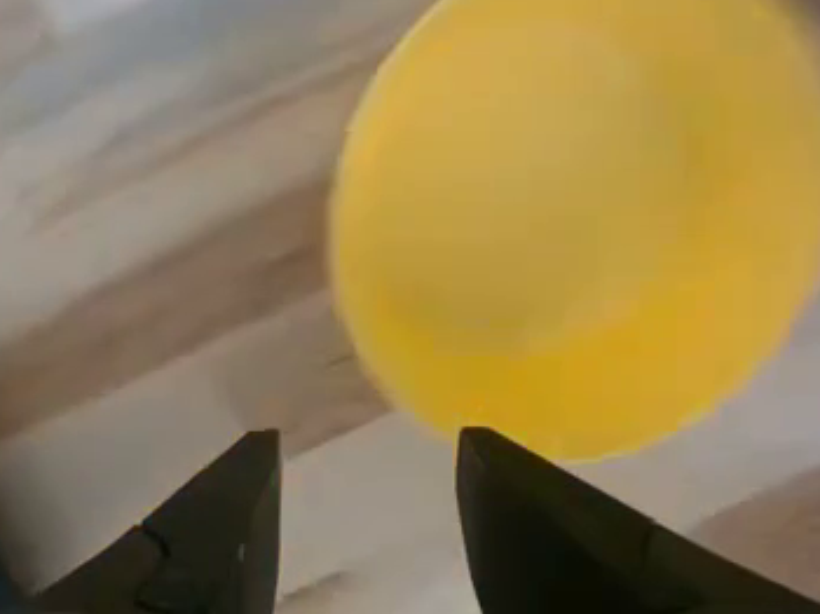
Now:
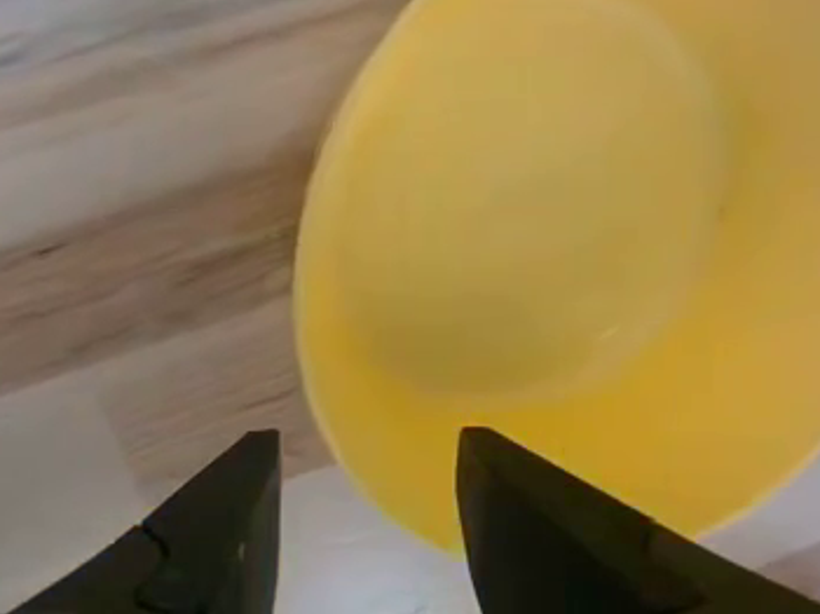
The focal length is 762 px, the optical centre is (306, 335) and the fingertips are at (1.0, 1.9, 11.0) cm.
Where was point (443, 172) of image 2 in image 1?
[450, 171]
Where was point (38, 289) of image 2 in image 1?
[163, 293]
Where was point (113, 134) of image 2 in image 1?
[204, 176]
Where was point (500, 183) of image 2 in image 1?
[496, 174]
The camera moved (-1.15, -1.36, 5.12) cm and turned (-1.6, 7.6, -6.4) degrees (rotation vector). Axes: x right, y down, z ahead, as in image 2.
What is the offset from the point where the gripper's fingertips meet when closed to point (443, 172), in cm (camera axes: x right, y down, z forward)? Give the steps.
Match in image 1: (450, 171)
Lens distortion: small
Without the rotation = (450, 171) rotated by (1.6, -7.6, 6.4) degrees = (366, 163)
Disparity in x = 366 − 443 = -77 px
Pixels from centre = 366 − 306 = 60 px
Depth = (focal length × move right − pixels from centre × move ahead) / disparity = (762 × (-1.15) − 60 × 5.12) / (-77) = (-876.3 − 307.2) / (-77) = -1183.5 / (-77) = 15.4 cm
Right of the camera = (x − centre x) × depth / focal length = (443 − 306) × 15.4 / 762 = 2.8 cm
Down from the camera = (y − centre y) × depth / focal length = (172 − 335) × 15.4 / 762 = -3.3 cm
Offset = (right, down, depth) − fingertips = (2.8, -3.3, 15.4) − (1.0, 1.9, 11.0) = (1.8, -5.2, 4.4) cm
Between the fingers? no
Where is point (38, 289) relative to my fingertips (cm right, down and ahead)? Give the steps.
Match in image 1: (163, 293)
Lens distortion: small
Without the rotation = (163, 293) rotated by (1.6, -7.6, 6.4) degrees = (62, 248)
Disparity in y = 248 − 289 = -41 px
Pixels from centre = 248 − 335 = -87 px
Depth = (focal length × move down − pixels from centre × move ahead) / disparity = (762 × (-1.36) − (-87) × 5.12) / (-41) = (-1036.32 − (-445.44)) / (-41) = -590.88 / (-41) = 14.4 cm
Right of the camera = (x − centre x) × depth / focal length = (38 − 306) × 14.4 / 762 = -5.1 cm
Down from the camera = (y − centre y) × depth / focal length = (289 − 335) × 14.4 / 762 = -0.9 cm
Offset = (right, down, depth) − fingertips = (-5.1, -0.9, 14.4) − (1.0, 1.9, 11.0) = (-6.1, -2.8, 3.4) cm
Between the fingers? no
